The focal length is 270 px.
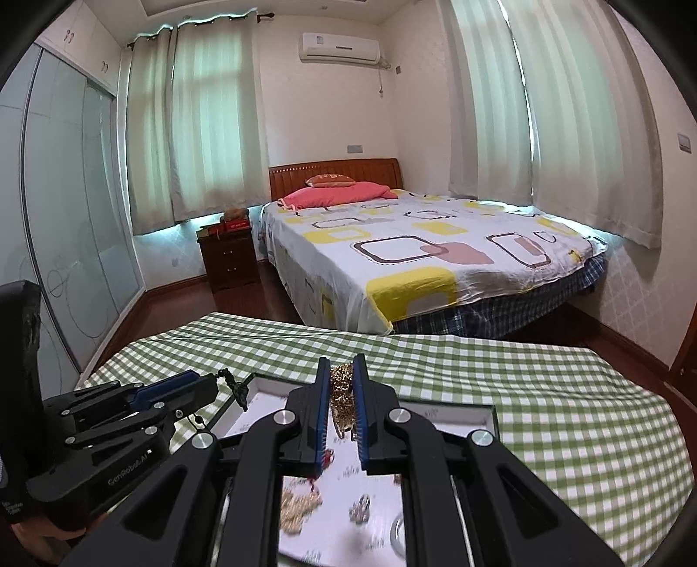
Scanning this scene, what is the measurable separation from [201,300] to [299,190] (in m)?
1.230

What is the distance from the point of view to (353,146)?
2.383m

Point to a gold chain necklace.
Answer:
(342, 392)

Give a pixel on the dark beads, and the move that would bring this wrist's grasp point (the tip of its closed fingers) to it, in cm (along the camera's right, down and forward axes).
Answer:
[235, 387], offset (-8.0, 3.0, 5.3)

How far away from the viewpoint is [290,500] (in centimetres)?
21.0

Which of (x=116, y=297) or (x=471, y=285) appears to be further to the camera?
(x=116, y=297)

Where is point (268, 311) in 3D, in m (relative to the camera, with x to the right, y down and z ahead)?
(-0.473, 0.074, 1.711)

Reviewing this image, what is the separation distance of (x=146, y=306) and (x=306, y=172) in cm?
193.7

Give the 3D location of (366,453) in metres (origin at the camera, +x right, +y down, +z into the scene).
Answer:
(0.007, 0.044, 0.067)

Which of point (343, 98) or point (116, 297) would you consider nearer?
point (116, 297)

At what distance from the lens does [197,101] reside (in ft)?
5.178

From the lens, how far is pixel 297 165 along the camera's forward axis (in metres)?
2.227

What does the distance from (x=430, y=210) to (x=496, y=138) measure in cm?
75.6

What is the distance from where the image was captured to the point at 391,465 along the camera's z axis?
0.064 m

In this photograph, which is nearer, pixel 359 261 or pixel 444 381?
pixel 444 381

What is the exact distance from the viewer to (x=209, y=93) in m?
1.612

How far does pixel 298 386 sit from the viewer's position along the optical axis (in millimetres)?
339

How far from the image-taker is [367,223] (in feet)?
3.620

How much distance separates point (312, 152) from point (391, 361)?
241.6 centimetres
